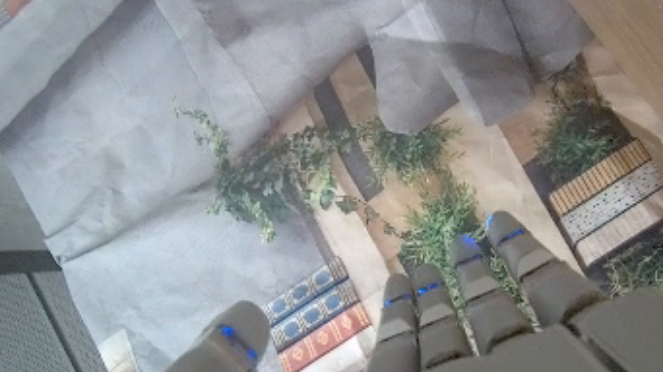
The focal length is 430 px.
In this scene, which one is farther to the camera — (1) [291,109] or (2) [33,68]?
(2) [33,68]

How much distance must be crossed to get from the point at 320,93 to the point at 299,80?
0.047m

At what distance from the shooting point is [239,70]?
2.341ft

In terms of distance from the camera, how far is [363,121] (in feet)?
1.925

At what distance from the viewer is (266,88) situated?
0.701 m

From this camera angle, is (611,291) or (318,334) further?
(318,334)

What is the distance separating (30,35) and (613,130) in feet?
3.041

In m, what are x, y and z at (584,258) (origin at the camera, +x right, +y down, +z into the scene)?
(0.285, 0.073, 0.439)

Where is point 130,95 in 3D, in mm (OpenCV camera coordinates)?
(-294, -119, 781)

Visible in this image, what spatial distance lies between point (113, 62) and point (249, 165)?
0.950 feet

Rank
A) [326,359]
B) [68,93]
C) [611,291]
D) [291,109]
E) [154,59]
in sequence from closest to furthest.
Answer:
[611,291] < [326,359] < [291,109] < [154,59] < [68,93]

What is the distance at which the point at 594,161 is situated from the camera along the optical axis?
45.0cm

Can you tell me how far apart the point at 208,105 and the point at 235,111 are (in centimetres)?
4.4

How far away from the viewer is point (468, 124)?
514mm

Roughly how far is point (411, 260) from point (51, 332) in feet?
4.410

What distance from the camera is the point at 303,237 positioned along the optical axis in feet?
1.964

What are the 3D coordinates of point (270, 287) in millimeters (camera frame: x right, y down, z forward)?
(-79, 130, 617)

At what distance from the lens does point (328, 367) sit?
1.835 feet

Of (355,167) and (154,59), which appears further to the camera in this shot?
(154,59)

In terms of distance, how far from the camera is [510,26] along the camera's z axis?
53.8cm

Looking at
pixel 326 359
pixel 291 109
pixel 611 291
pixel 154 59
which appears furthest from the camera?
pixel 154 59

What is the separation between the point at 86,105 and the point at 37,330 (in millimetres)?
935

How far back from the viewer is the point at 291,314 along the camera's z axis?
596mm
